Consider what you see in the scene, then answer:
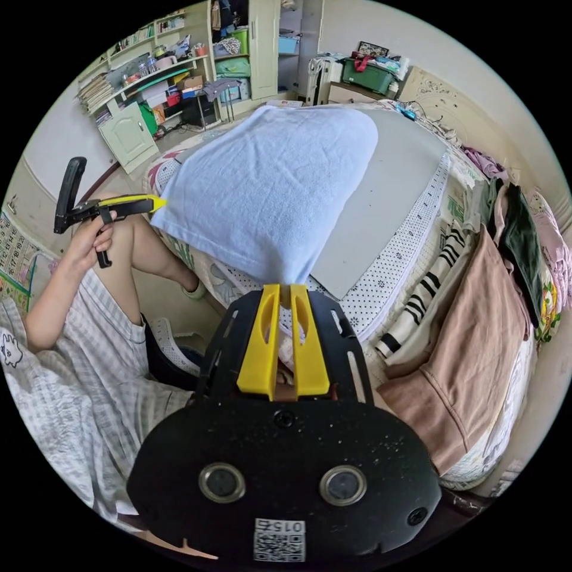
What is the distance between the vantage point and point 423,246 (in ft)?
0.886

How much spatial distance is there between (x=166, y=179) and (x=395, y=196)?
522mm

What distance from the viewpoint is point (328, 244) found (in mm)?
241

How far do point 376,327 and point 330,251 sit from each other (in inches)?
5.15

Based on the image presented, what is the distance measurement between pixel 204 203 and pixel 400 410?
0.427m

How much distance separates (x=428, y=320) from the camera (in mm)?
211

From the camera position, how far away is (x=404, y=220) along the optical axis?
27.2 cm

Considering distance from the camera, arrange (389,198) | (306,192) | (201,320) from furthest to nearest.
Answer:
(201,320) → (389,198) → (306,192)

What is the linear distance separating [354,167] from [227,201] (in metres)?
0.203

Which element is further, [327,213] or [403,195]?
[403,195]

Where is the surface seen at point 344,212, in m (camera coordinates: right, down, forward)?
(0.106, -0.132, 0.261)

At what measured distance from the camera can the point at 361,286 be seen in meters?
0.226

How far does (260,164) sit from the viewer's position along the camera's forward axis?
208 millimetres

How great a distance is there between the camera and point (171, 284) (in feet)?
2.780

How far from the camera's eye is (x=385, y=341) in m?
0.201

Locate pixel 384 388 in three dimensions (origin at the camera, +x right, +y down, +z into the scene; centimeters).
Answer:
(14.4, 14.0, 18.7)

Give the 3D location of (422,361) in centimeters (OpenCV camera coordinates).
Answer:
(19.7, 10.2, 17.4)

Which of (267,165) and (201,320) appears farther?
(201,320)

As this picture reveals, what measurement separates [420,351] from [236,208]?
33.5 cm

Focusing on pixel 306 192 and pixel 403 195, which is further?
pixel 403 195

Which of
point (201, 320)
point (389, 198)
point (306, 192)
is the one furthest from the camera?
point (201, 320)

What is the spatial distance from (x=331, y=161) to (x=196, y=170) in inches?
8.97

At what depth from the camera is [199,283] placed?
29.75 inches
